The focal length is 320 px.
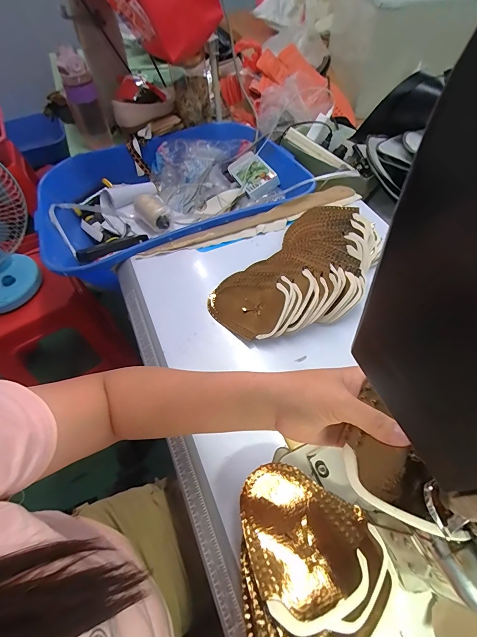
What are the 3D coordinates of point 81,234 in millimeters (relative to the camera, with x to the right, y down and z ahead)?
(-411, -218, 841)

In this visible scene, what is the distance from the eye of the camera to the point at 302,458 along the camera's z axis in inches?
15.59

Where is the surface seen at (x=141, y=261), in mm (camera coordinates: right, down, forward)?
(-186, -110, 618)

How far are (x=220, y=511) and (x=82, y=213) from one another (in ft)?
2.638

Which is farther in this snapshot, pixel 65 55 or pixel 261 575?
pixel 65 55

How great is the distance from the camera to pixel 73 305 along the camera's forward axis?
91.9 centimetres

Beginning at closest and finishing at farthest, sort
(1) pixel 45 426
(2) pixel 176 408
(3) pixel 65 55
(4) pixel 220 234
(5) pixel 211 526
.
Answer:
1. (1) pixel 45 426
2. (2) pixel 176 408
3. (5) pixel 211 526
4. (4) pixel 220 234
5. (3) pixel 65 55

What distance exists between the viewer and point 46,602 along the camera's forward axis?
201 mm

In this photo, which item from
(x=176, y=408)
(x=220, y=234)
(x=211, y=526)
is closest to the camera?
(x=176, y=408)

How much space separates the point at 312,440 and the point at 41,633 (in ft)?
0.699

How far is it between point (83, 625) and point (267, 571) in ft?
0.486

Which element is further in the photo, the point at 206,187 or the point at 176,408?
the point at 206,187

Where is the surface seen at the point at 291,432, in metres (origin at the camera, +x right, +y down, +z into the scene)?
(0.045, 0.096, 0.270)

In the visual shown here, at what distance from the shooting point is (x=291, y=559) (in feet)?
0.950

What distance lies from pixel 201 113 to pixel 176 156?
153 millimetres

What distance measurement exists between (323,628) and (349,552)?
6.0 centimetres

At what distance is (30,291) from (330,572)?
0.972 meters

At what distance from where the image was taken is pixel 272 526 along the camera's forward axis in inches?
12.28

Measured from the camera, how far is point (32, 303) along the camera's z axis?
923mm

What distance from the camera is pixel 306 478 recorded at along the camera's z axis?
346 mm

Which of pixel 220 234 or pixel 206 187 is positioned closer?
pixel 220 234

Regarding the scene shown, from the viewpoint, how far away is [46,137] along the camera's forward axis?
2.067m

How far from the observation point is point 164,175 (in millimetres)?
931
